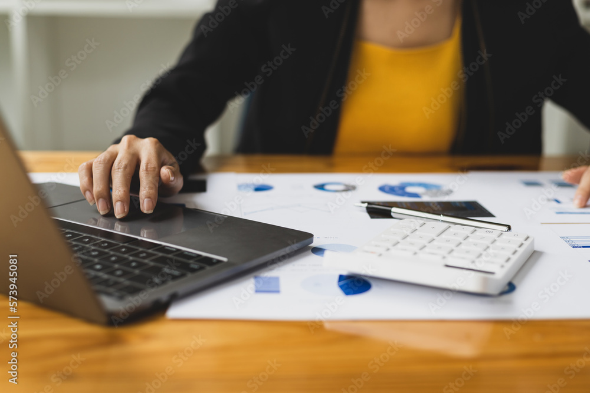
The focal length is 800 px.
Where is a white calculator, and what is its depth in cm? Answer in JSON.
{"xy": [439, 256], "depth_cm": 61.4}
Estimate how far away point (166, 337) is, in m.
0.550
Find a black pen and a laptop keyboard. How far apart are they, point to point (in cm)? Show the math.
Black pen: pixel (435, 217), depth ≈ 76.5 cm
Laptop keyboard: pixel (133, 263), depth ≈ 60.9 cm
Offset in the image plane ≈ 25.9 cm
Depth offset = 76.5 − 60.9 = 15.6 cm
Distance = √(offset in the image plane² + depth offset²) = √(25.9² + 15.6²) = 30.2 cm
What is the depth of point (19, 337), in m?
0.547
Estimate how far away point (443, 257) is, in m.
0.613
